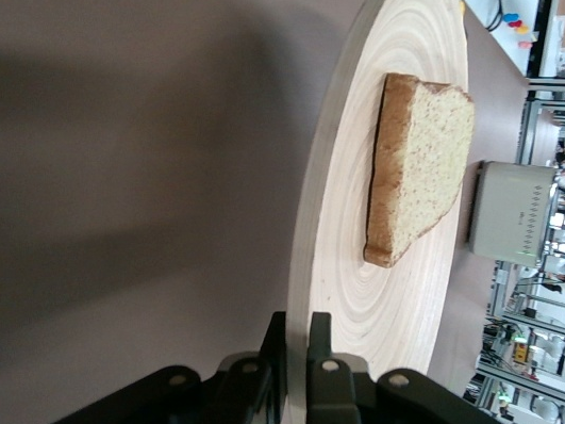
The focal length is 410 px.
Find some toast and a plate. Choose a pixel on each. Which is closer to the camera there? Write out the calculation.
Toast: at (424, 164), depth ≈ 26.8 cm
Plate: at (349, 204), depth ≈ 22.3 cm
Compare the depths: 22.3 < 26.8
Closer: plate
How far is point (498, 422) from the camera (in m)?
0.094
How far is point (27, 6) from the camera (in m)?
0.173
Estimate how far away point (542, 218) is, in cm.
96.8
